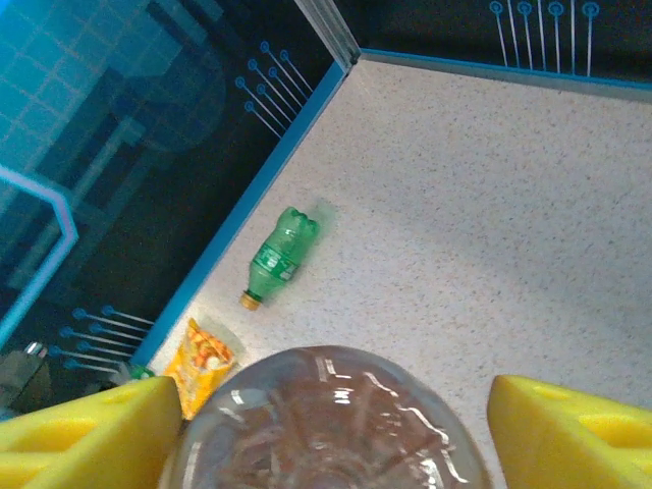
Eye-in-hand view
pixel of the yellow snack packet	[204, 357]
